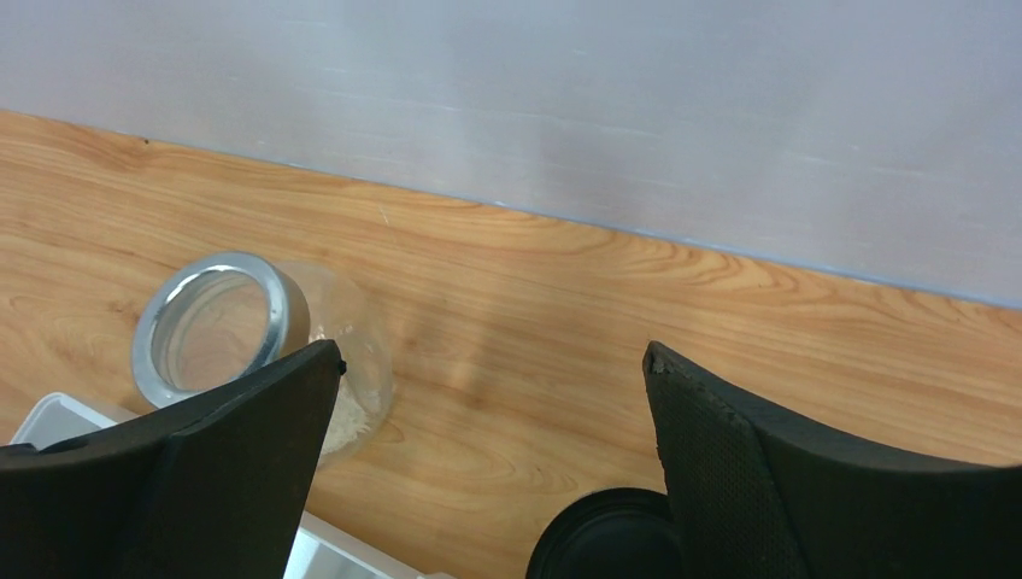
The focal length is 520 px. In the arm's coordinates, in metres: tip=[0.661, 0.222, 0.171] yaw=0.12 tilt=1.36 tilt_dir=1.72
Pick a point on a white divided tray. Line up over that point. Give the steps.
White divided tray: pixel (332, 555)
Spot straight below the gripper: (536, 444)
Offset right in the image ≈ -0.091 m
Offset up in the image ≈ -0.051 m
Image right, in the arm's axes = (cos(yaw), sin(yaw)) = (cos(0.12), sin(0.12)) = (0.993, 0.120)
Image up, in the arm's axes = (-sin(yaw), cos(yaw)) = (-0.120, 0.993)
Move = offset right × image right + offset up × image up = -0.091 × (0.993, 0.120) + (-0.051) × (-0.120, 0.993) = (-0.084, -0.062) m
New position = tip + move = (0.661, 0.222) + (-0.084, -0.062) = (0.577, 0.160) m
Length of the move = √((-0.084)² + (-0.062)²) = 0.104 m
Lined up before the move (within 0.02 m)? 0.104 ≥ 0.02, so no
